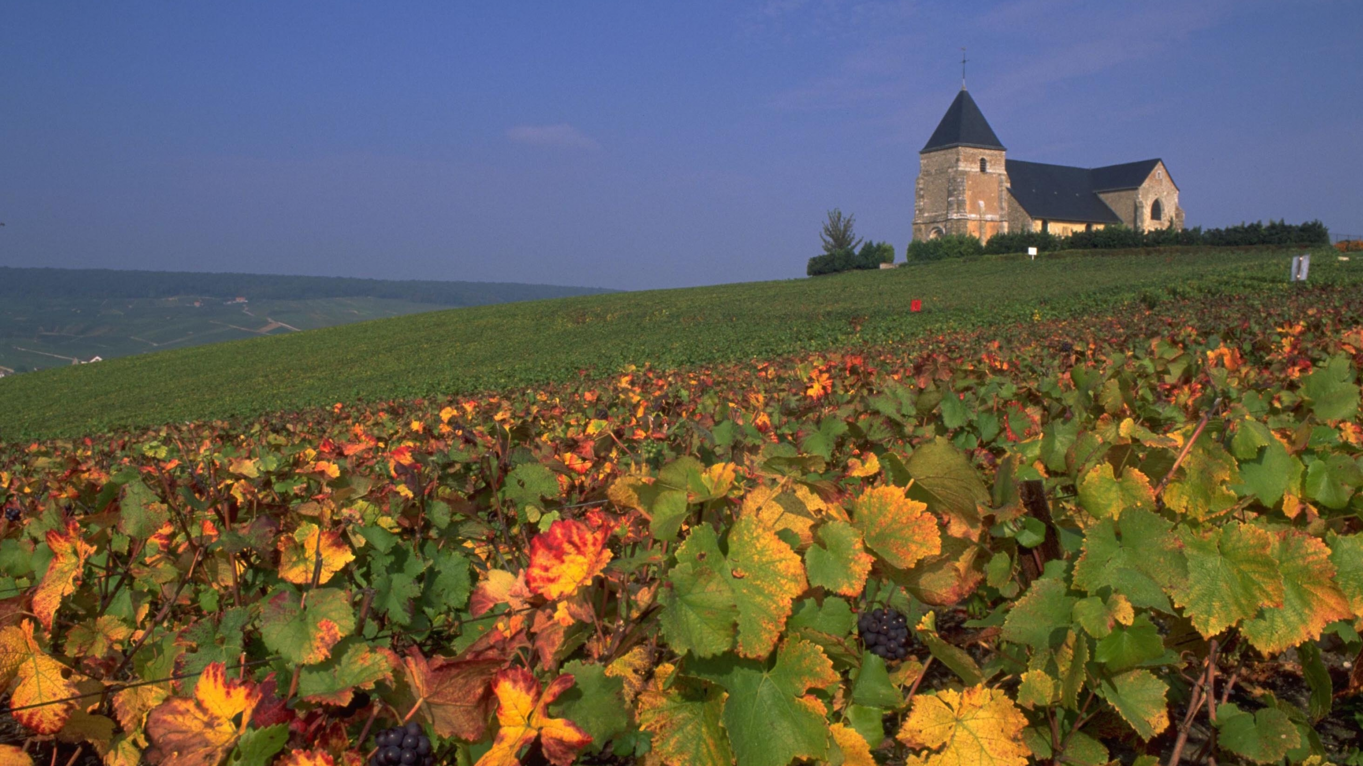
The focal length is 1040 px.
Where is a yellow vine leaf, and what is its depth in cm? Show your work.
Position in the image: (60, 571)
Opposite edges: (42, 626), (76, 524)
Size in pixels = √((76 − 42)² + (626 − 524)²) = 108 px
Physical size ≈ 9.7 cm
Depth = focal length × physical size ÷ size in pixels = 1040 × 9.7 ÷ 108 = 93.4 cm
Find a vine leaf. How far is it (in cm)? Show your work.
Position in the image: (731, 590)
Opposite edges: (668, 638), (789, 547)
Size in pixels = √((789 − 668)² + (638 − 547)²) = 151 px
Physical size ≈ 13.4 cm
Depth = focal length × physical size ÷ size in pixels = 1040 × 13.4 ÷ 151 = 92.3 cm
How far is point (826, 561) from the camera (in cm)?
92.0
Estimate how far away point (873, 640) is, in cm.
92.3
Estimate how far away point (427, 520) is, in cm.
96.1
